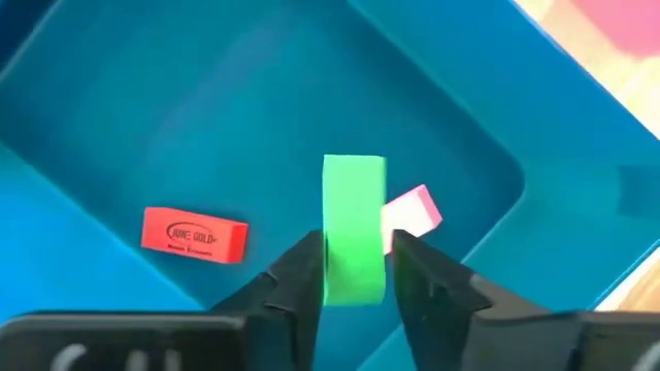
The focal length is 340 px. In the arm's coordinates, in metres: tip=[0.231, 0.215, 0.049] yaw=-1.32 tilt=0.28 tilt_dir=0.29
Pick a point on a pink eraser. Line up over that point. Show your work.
Pink eraser: pixel (408, 214)
Spot straight below the gripper: (363, 246)
Error right in the picture ≈ 0.026 m
Error up in the picture ≈ 0.003 m
Picture right, in the arm's axes = (cos(yaw), sin(yaw)) = (cos(-1.32), sin(-1.32)) = (0.248, -0.969)
Picture up, in the arm's axes = (-sin(yaw), cos(yaw)) = (0.969, 0.248)
Move = error right × picture right + error up × picture up = 0.026 × (0.248, -0.969) + 0.003 × (0.969, 0.248) = (0.009, -0.024) m
New position = tip + move = (0.231, 0.215) + (0.009, -0.024) = (0.240, 0.191) m
Distance to move = √(0.009² + (-0.024)²) = 0.026 m
Lined up before the move (within 0.02 m)? 0.026 ≥ 0.02, so no
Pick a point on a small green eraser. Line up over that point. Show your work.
Small green eraser: pixel (354, 173)
Spot straight below the gripper: (363, 246)
Error right in the picture ≈ -0.003 m
Error up in the picture ≈ 0.024 m
Picture right, in the arm's axes = (cos(yaw), sin(yaw)) = (cos(-1.32), sin(-1.32)) = (0.248, -0.969)
Picture up, in the arm's axes = (-sin(yaw), cos(yaw)) = (0.969, 0.248)
Move = error right × picture right + error up × picture up = -0.003 × (0.248, -0.969) + 0.024 × (0.969, 0.248) = (0.023, 0.009) m
New position = tip + move = (0.231, 0.215) + (0.023, 0.009) = (0.254, 0.224) m
Distance to move = √(0.023² + 0.009²) = 0.025 m
Lined up before the move (within 0.02 m)? 0.025 ≥ 0.02, so no
